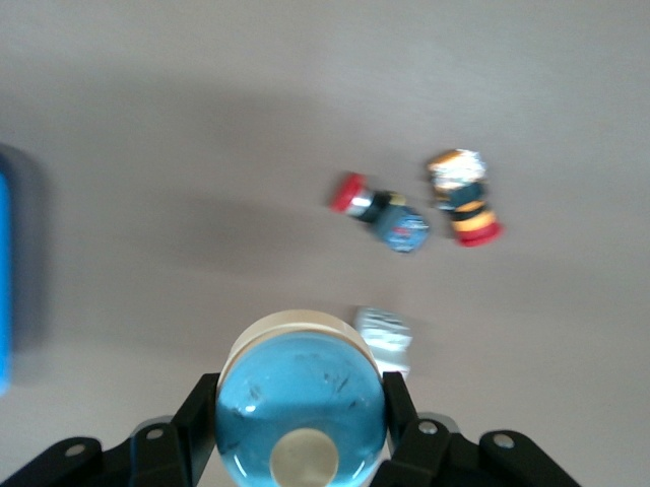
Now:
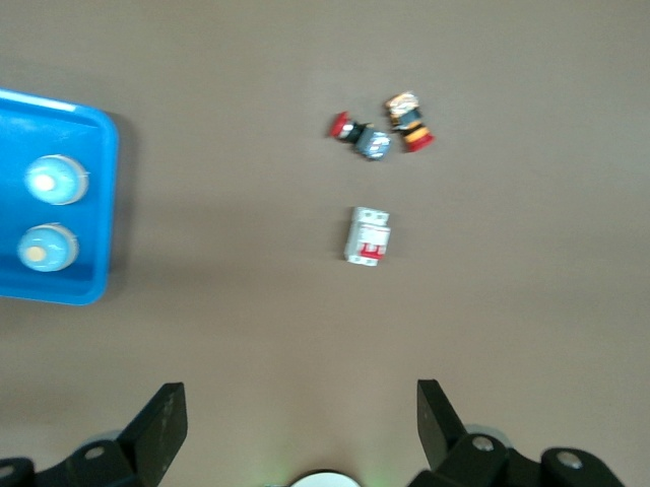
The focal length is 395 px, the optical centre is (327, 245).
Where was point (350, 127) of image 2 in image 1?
[367, 202]
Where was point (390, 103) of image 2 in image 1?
[437, 167]
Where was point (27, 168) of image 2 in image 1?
out of view
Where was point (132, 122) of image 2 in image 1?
[34, 159]
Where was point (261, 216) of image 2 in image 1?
[223, 306]
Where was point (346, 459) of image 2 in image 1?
out of view
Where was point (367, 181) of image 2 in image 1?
[384, 273]
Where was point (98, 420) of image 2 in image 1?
out of view
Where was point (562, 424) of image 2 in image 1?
out of view
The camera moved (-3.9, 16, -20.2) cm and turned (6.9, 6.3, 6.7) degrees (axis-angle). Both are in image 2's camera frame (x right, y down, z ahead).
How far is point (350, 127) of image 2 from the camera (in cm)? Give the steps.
Same point in image 1: (367, 202)
Lens distortion: small
With the camera's turn undone = (367, 202) rotated by (-6.9, -6.3, -6.7) degrees = (321, 248)
Disparity in y = 248 - 127 = 121 px
Pixels from centre = 248 - 245 = 3 px
Depth = (focal length × move down - pixels from centre × move ahead) / disparity = (395 × 16 - 3 × (-20.2)) / 121 = (6320 - (-60.6)) / 121 = 6380.6 / 121 = 52.7 cm
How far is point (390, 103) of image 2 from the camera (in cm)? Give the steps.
Same point in image 1: (437, 167)
Lens distortion: small
With the camera's turn undone = (437, 167) rotated by (-6.9, -6.3, -6.7) degrees = (383, 207)
Disparity in y = 207 - 103 = 104 px
Pixels from centre = 207 - 245 = -38 px
Depth = (focal length × move down - pixels from centre × move ahead) / disparity = (395 × 16 - (-38) × (-20.2)) / 104 = (6320 - 767.6) / 104 = 5552.4 / 104 = 53.4 cm
